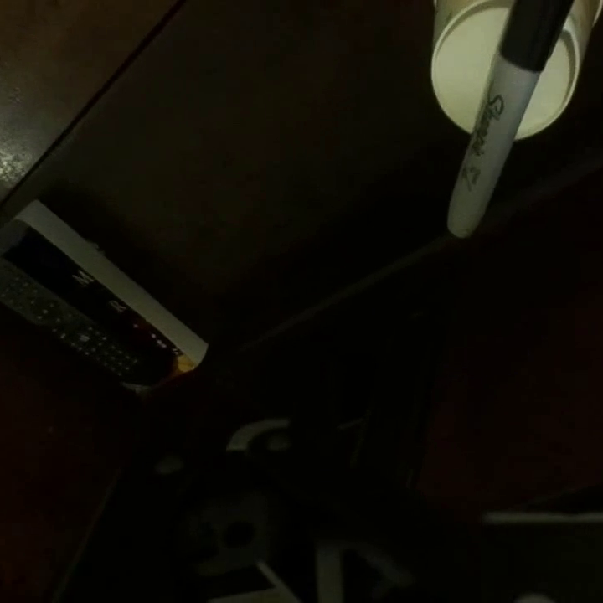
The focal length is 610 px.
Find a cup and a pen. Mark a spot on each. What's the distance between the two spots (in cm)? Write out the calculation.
Cup: at (459, 75), depth ≈ 26.5 cm
Pen: at (492, 134), depth ≈ 25.4 cm
Offset in the image plane ≈ 3.1 cm
Depth offset = 26.5 − 25.4 = 1.1 cm
Distance = √(offset in the image plane² + depth offset²) = √(3.1² + 1.1²) = 3.3 cm
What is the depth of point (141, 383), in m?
0.561
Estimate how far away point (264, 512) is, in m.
0.113
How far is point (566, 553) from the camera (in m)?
0.088
